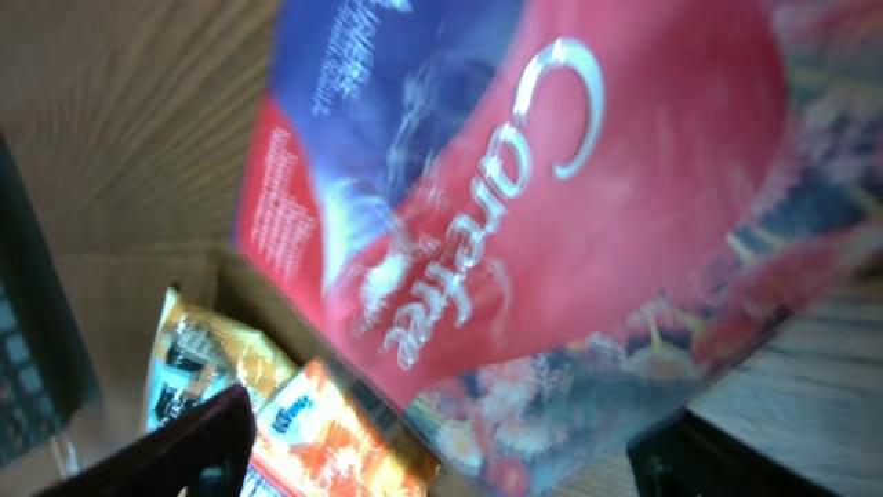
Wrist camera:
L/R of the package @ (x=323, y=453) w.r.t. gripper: left
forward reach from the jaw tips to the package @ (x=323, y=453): 6.8 cm
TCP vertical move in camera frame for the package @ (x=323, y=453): down
